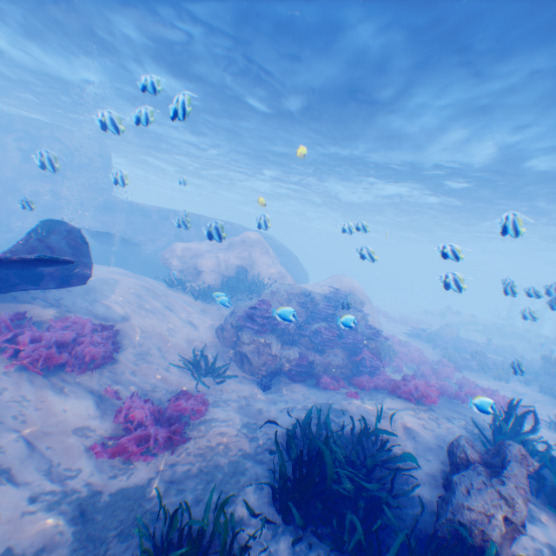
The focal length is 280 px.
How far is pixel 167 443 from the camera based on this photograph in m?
6.25

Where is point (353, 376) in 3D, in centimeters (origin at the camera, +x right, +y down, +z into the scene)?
(281, 369, 1039)

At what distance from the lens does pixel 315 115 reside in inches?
618

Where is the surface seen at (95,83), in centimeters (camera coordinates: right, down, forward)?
(-1144, -1215, 1739)

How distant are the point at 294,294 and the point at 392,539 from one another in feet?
36.2

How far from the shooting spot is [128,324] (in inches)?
377

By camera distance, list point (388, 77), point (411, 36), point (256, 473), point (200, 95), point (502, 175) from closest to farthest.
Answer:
point (256, 473) → point (411, 36) → point (388, 77) → point (200, 95) → point (502, 175)

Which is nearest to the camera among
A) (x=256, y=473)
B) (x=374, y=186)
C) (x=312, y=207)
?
(x=256, y=473)

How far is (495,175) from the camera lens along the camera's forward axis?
60.9 ft

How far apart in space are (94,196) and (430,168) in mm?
25086

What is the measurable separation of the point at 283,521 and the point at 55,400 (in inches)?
211

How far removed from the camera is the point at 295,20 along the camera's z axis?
9.63 metres

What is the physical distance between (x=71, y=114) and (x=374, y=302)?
43016 millimetres

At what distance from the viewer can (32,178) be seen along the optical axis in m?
21.2

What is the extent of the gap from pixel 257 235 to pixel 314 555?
17951mm

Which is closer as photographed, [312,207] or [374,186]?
[374,186]

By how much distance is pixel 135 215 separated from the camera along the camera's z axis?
22.8 m

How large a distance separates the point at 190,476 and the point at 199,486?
13.0 inches

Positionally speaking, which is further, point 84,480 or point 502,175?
point 502,175

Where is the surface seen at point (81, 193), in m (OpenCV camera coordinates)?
(-15.04, -6.47, 21.25)

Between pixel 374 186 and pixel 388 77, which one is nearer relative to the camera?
pixel 388 77

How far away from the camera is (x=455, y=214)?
2995 centimetres

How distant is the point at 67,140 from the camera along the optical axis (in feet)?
73.0
